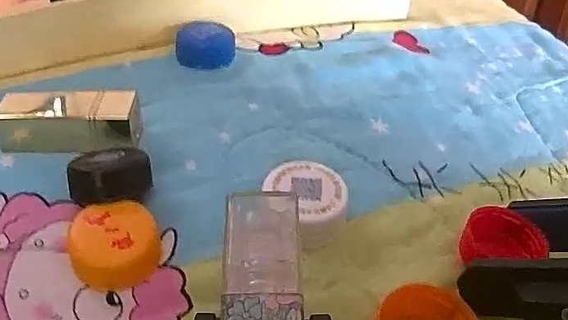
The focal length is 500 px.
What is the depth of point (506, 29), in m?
0.313
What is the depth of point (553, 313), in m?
0.117
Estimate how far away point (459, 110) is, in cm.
22.9
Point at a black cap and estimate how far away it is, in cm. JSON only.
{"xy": [105, 175], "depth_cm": 15.9}
